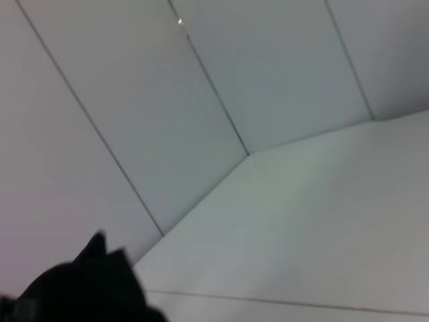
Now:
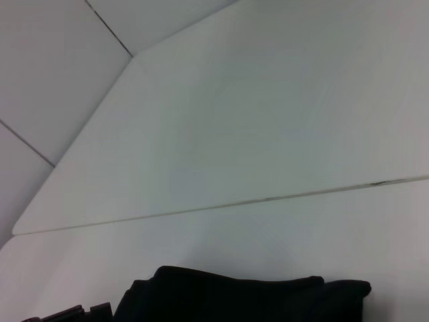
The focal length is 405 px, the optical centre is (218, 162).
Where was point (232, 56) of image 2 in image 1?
[344, 171]
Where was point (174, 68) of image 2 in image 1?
[286, 171]
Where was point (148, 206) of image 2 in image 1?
[245, 289]
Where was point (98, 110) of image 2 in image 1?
[210, 194]
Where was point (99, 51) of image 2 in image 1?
[223, 146]
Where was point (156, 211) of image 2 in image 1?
[252, 296]
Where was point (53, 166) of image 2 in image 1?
[162, 235]
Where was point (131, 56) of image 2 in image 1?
[247, 154]
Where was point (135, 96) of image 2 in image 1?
[246, 189]
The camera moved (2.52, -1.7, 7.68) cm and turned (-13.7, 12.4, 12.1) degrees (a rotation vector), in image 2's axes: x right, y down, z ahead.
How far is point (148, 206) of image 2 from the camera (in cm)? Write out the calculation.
Match in image 1: (245, 289)
Lens distortion: small
With the camera's turn undone = (245, 289) rotated by (13.7, -12.4, -12.1) degrees = (173, 190)
Parallax in x = 173 - 148 = 25 px
Pixels from centre = 173 - 218 = -45 px
Depth = (focal length * move right - pixels from centre * move ahead) / parallax = (405 * 2.52 - (-45) * 7.68) / 25 = (1020.6 - (-345.6)) / 25 = 1366.2 / 25 = 54.6 cm
